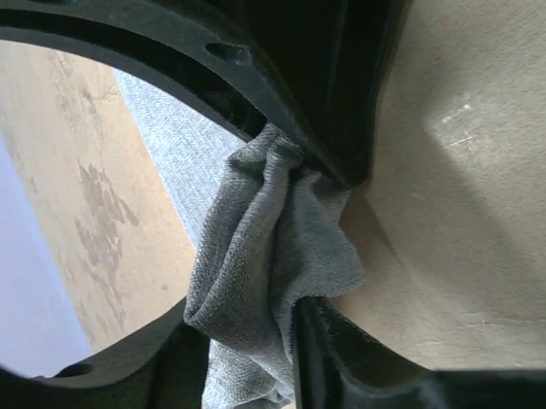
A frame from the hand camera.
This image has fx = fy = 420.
Where in the image can you see any cloth? (269, 247)
